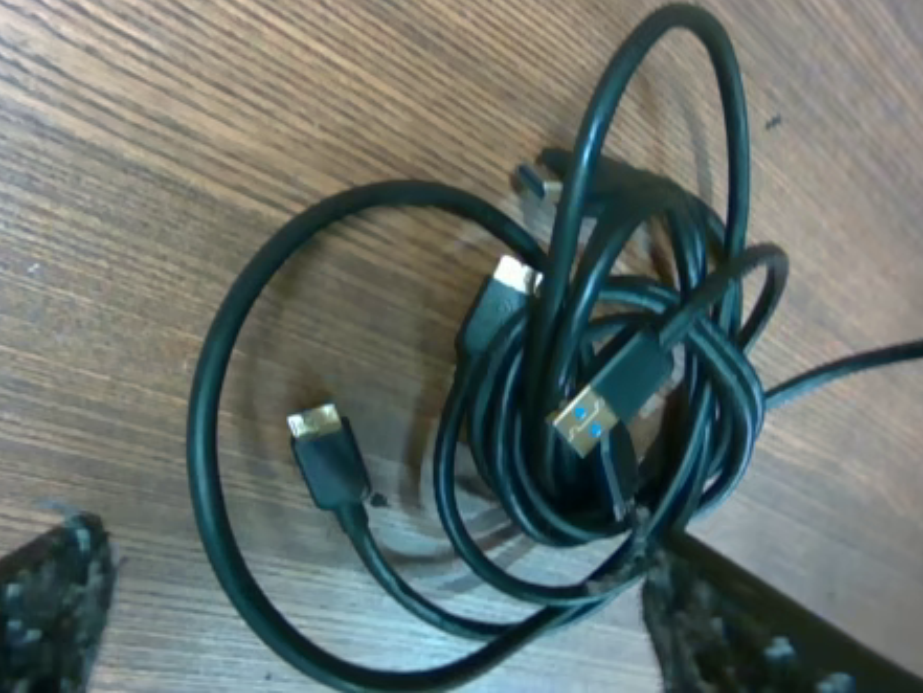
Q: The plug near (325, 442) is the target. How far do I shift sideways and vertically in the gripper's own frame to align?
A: 1.4 centimetres to the left, then 2.6 centimetres down.
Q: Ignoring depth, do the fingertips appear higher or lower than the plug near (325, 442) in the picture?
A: Lower.
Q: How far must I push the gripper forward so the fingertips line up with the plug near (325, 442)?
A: 6.2 centimetres.
